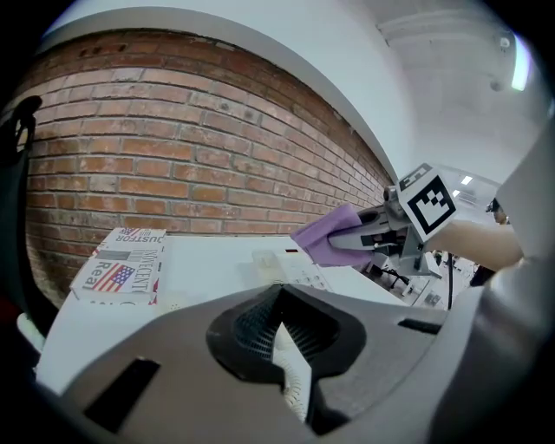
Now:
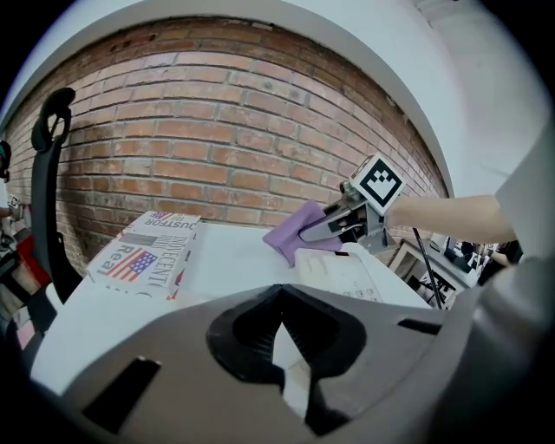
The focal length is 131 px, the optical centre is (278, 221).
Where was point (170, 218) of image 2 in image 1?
[138, 234]
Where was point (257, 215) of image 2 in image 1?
[219, 225]
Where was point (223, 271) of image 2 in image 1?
[193, 276]
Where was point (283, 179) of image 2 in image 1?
[239, 191]
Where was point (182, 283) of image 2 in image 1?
[159, 290]
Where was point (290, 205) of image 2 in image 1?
[249, 214]
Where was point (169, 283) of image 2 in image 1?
[149, 289]
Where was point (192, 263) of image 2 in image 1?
[165, 272]
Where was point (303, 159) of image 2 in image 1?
[256, 172]
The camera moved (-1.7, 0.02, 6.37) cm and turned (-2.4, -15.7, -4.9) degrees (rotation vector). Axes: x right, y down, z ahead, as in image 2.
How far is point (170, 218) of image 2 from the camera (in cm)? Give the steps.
In image 1: (138, 234)
Lens distortion: too large to triangulate
Estimated depth ~ 29.3 cm
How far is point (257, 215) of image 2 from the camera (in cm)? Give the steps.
In image 1: (219, 225)
Lens distortion: small
With the camera's turn undone = (219, 225) rotated by (2.4, 15.7, 4.9) degrees = (258, 216)
Shift in x = 258 - 257 = 1 px, too small to triangulate
Estimated depth ~ 44.0 cm
